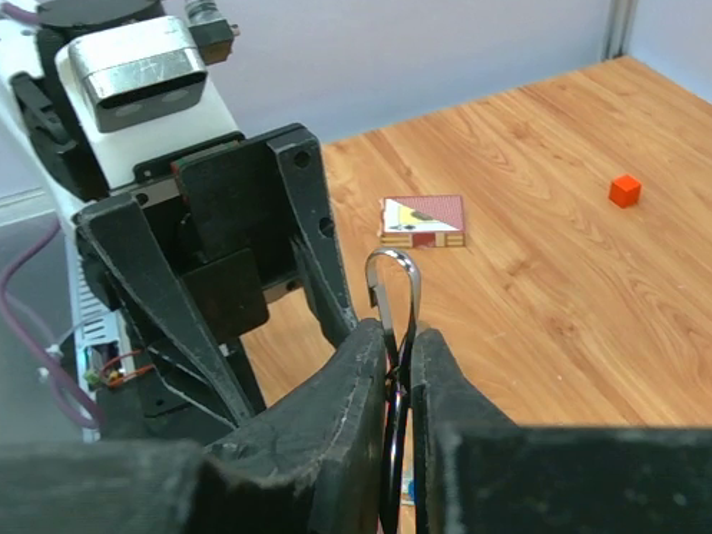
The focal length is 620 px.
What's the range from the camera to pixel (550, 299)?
23.1 inches
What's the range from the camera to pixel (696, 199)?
26.4 inches
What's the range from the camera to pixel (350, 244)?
26.6 inches
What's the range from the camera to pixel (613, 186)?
26.5 inches
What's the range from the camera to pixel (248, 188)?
11.1 inches
